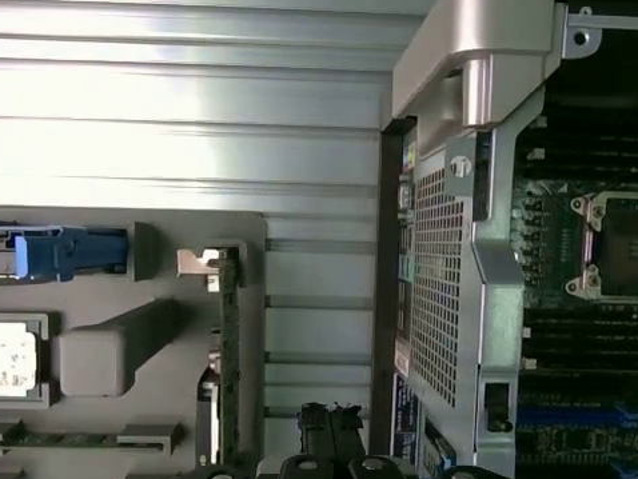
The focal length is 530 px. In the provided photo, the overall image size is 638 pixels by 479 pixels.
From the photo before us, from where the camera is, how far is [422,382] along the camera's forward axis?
11.33 inches

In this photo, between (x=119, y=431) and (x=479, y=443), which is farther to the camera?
(x=119, y=431)

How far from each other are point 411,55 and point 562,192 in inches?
6.15

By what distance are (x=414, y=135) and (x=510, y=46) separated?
12.3 cm

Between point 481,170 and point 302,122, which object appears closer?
point 481,170

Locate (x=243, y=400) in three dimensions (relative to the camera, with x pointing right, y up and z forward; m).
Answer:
(-0.053, -0.114, 0.362)

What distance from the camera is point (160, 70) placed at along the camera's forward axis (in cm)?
36.5

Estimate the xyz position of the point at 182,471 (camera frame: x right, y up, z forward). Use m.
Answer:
(-0.096, -0.164, 0.357)

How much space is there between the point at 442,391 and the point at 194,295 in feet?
0.609

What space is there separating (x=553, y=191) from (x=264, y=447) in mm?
268

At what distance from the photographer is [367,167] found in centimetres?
37.1

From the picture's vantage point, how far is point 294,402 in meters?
0.369

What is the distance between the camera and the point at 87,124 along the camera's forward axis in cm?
36.4

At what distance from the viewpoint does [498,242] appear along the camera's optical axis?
222 millimetres

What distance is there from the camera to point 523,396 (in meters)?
0.357

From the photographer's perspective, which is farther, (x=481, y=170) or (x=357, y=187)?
(x=357, y=187)

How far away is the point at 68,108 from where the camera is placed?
36.3 centimetres

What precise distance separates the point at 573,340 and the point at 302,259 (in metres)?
0.193

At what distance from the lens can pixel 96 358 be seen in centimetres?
22.1

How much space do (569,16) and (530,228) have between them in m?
0.174

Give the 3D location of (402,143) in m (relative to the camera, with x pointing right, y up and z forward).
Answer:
(0.056, 0.064, 0.358)
